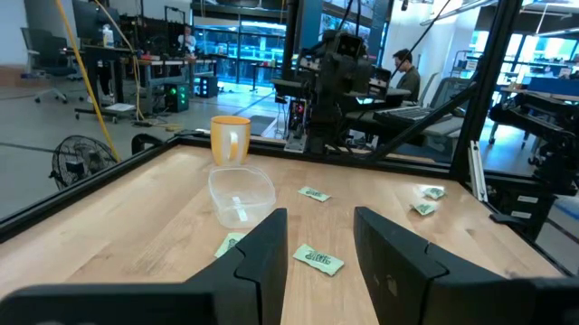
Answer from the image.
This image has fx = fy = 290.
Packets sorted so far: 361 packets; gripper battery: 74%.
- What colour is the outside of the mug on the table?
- Yellow-orange
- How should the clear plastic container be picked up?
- Grip it gently by the rim or side, since thin plastic can bend if squeezed too hard.
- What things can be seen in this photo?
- There is a mug, a clear plastic container and several small packets on a wooden table, with a fan, desks, chairs, a laptop, robot equipment and people around it.
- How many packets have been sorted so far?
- So far, 361 packets have been sorted.
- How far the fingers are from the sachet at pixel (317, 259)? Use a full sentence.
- The sachet at pixel (317, 259) lies roughly 0.286 m from the fingertips.
